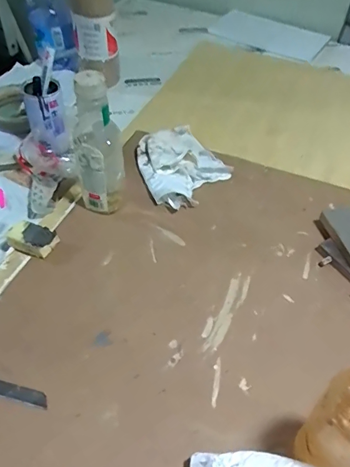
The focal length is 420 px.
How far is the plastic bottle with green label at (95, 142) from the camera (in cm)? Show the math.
Endpoints: (88, 70), (105, 214)
Real size ≈ 20.4 cm
Size in the image = √((105 − 88)² + (214 − 70)²) = 145 px
Depth = focal length × real size ÷ size in the image = 420 × 20.4 ÷ 145 = 59.1 cm
